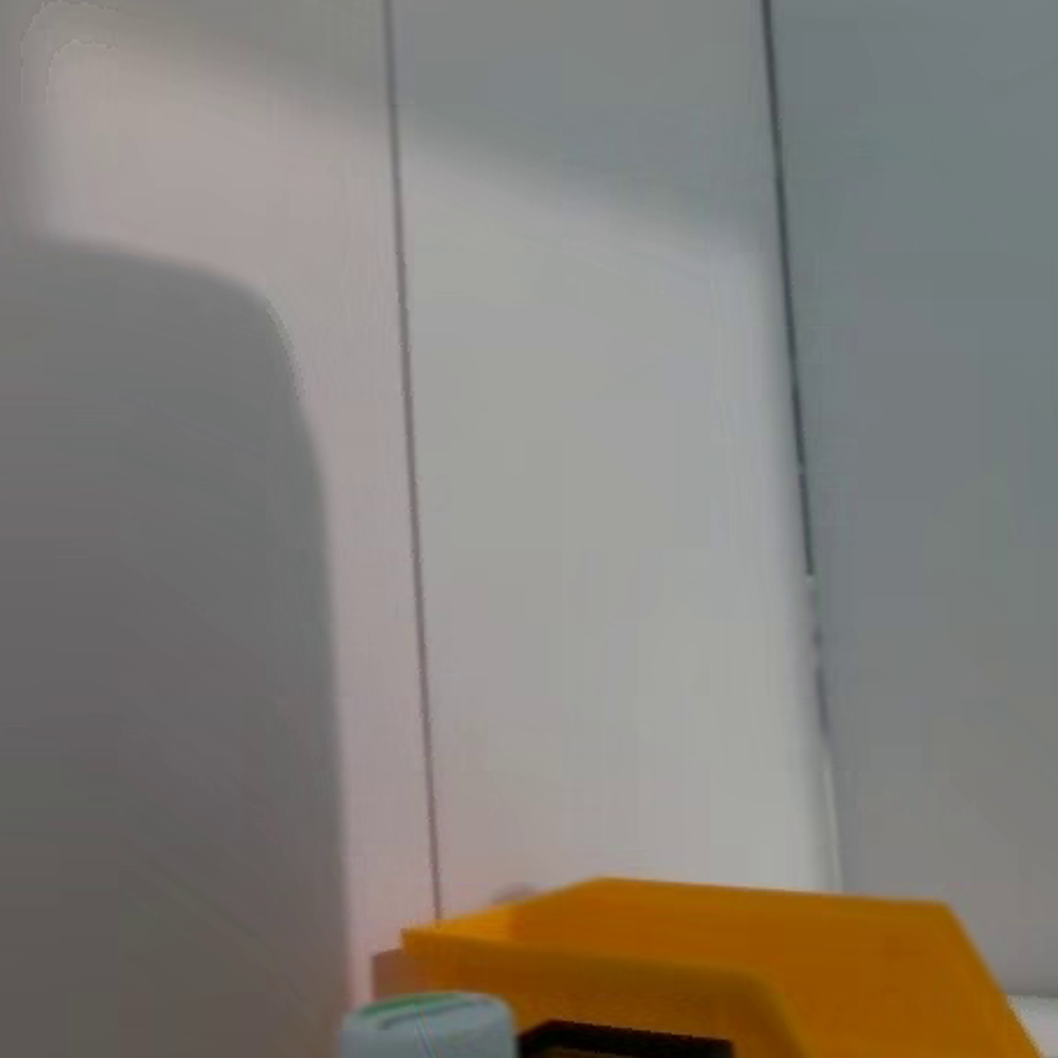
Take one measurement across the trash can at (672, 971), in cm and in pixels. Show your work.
True span: about 24.8 cm
Opposite edges: (394, 951), (1006, 996)
Span in the image = sqrt((1006 - 394)^2 + (996 - 951)^2) = 614 px
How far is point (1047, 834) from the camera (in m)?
0.876
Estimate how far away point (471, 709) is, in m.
0.665
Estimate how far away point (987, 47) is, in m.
0.926
